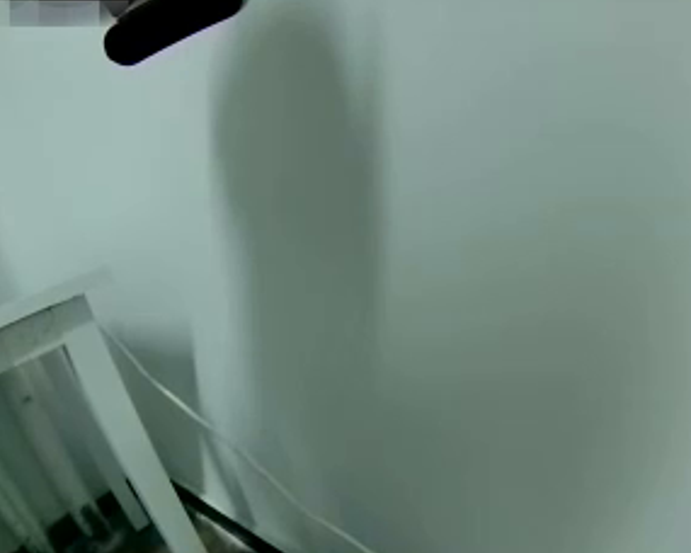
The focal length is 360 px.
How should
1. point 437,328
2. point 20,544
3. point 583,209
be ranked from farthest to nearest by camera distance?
point 20,544 → point 437,328 → point 583,209

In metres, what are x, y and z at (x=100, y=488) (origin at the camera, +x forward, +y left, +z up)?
(0.842, 0.745, -0.622)

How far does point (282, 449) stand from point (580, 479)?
41.8 cm

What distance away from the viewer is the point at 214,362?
565mm

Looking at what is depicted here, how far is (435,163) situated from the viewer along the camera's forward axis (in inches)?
12.05

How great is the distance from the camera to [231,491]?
68.8cm

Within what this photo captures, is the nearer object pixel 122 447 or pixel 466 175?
pixel 466 175

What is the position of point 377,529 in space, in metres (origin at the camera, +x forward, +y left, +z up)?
(0.473, -0.063, -0.368)

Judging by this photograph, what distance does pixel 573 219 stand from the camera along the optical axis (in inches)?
10.32

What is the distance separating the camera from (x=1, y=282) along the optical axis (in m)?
0.769

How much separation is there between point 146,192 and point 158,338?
278mm

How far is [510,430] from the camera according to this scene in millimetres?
328

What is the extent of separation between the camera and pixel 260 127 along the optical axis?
1.247 ft

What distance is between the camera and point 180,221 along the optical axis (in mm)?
496

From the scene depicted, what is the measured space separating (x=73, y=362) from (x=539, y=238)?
49.7cm

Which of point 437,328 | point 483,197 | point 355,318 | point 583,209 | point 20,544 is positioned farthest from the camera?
point 20,544

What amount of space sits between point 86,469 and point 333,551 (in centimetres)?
80.6

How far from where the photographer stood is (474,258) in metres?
0.311

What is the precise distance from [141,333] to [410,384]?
0.557 m

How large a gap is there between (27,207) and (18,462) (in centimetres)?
70.0

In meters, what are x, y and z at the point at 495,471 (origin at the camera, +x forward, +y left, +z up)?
(0.345, -0.164, -0.189)

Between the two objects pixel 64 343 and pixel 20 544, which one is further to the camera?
pixel 20 544

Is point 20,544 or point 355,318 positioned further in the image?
point 20,544
